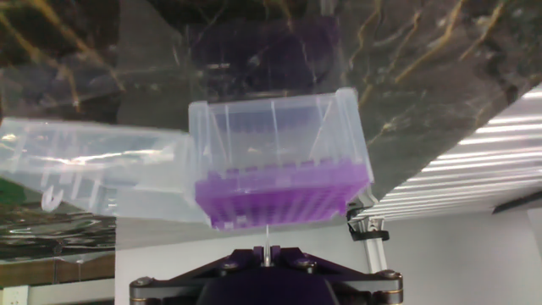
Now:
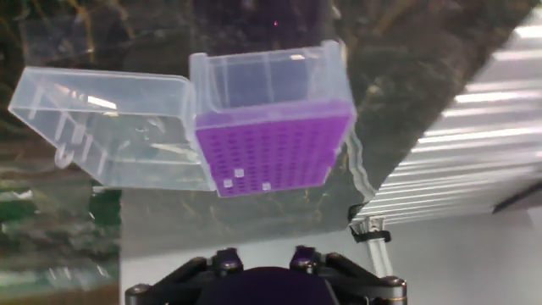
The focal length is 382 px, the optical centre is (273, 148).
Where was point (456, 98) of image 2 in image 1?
[475, 131]
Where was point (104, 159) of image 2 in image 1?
[97, 188]
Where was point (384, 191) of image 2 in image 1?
[388, 198]
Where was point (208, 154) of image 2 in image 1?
[209, 210]
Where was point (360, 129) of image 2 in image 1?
[368, 155]
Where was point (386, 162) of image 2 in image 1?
[393, 179]
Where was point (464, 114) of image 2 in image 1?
[479, 142]
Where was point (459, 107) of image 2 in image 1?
[476, 136]
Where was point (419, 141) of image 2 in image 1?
[430, 163]
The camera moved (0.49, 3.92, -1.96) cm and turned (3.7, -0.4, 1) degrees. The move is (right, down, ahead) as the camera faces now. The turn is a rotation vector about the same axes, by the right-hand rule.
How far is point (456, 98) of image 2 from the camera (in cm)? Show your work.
Match in image 1: (475, 131)
Lens distortion: small
Corrected for the turn = (475, 131) rotated by (-3.7, 0.4, -1) degrees = (478, 152)
Disparity in y = 152 − 98 = 54 px
Pixels from centre = 152 − 148 = 4 px
Depth = (focal length × move down − pixels from centre × move ahead) ÷ disparity = (382 × 3.92 − 4 × (-1.96)) ÷ 54 = (1497.44 − (-7.84)) ÷ 54 = 1505.28 ÷ 54 = 27.9 cm
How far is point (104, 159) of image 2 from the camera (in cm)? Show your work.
Match in image 1: (97, 188)
Lens distortion: small
Corrected for the turn = (97, 188) rotated by (-3.7, 0.4, -1) degrees = (100, 216)
Disparity in y = 216 − 159 = 57 px
Pixels from centre = 216 − 148 = 68 px
Depth = (focal length × move down − pixels from centre × move ahead) ÷ disparity = (382 × 3.92 − 68 × (-1.96)) ÷ 57 = (1497.44 − (-133.28)) ÷ 57 = 1630.72 ÷ 57 = 28.6 cm
